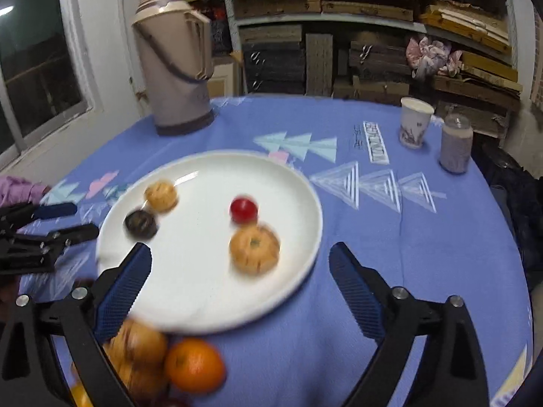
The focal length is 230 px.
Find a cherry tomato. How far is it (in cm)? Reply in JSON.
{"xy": [243, 210], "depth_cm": 24.8}
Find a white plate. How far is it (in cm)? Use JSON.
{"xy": [194, 292], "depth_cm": 19.9}
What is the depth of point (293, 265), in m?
0.196
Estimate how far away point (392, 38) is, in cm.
90.7
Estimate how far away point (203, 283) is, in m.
0.207
